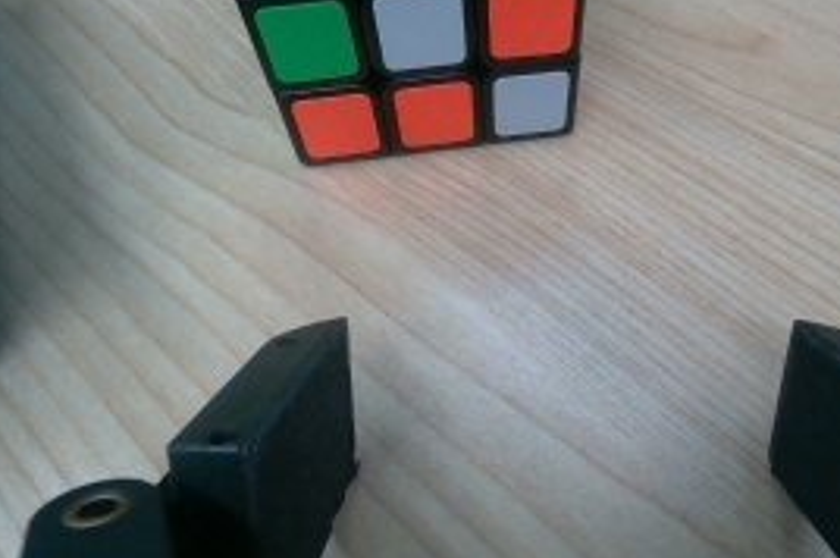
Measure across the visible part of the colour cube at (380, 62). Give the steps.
Actual span ≈ 5.5 cm
Edges: (261, 62), (578, 62)
Span in pixels = 578 - 261 = 317 px
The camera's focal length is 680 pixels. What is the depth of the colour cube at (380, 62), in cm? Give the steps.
Depth = focal length × actual span / span in pixels = 680 × 5.5 / 317 = 11.8 cm
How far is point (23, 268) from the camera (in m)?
0.12
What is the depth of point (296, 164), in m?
0.14
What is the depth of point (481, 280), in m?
0.12
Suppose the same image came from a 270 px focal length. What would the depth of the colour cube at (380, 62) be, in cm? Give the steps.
Depth = focal length × actual span / span in pixels = 270 × 5.5 / 317 = 4.7 cm
